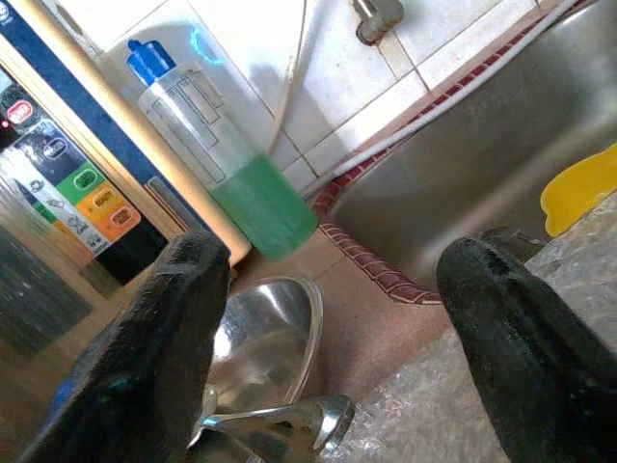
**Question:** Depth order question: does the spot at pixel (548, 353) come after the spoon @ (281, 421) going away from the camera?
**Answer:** No

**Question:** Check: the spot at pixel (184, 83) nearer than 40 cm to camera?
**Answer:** Yes

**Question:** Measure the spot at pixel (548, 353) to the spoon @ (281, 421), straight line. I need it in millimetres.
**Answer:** Approximately 93 mm

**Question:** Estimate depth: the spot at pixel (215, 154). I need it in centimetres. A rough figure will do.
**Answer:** Approximately 31 cm

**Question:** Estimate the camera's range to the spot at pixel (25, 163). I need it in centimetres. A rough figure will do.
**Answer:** Approximately 29 cm

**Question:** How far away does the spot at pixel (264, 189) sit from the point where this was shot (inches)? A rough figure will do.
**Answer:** Approximately 13 in

